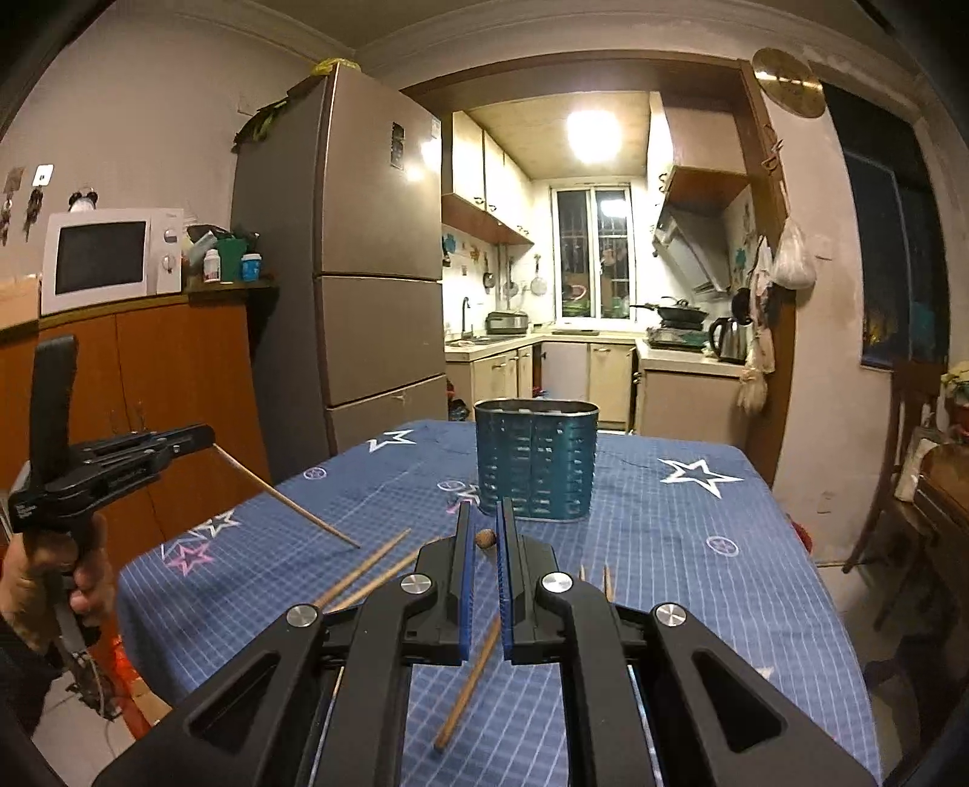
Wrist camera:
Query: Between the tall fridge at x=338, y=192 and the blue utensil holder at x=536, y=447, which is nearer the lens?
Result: the blue utensil holder
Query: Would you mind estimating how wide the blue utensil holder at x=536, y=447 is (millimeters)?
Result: 143 mm
